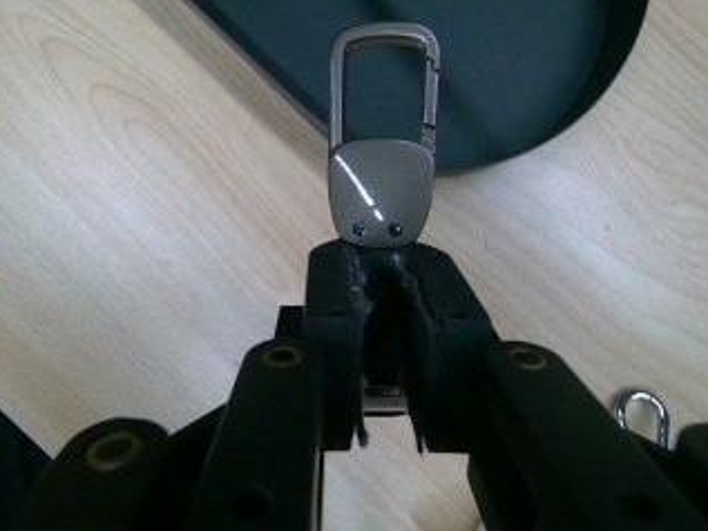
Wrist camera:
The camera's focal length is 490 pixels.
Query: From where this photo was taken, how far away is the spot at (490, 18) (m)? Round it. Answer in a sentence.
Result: Measured from the camera, the spot at (490, 18) is 0.21 m away.
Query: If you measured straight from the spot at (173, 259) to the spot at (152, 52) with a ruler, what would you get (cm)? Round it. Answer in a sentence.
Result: The spot at (173, 259) and the spot at (152, 52) sit about 9 cm from each other.
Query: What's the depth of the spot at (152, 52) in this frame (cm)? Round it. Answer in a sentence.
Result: The spot at (152, 52) sits 21 cm from the camera.
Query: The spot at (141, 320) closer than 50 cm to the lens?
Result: Yes.
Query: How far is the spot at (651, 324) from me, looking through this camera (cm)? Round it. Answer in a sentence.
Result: The distance between the lens and the spot at (651, 324) is 23 cm.
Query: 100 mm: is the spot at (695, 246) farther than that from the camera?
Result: Yes.
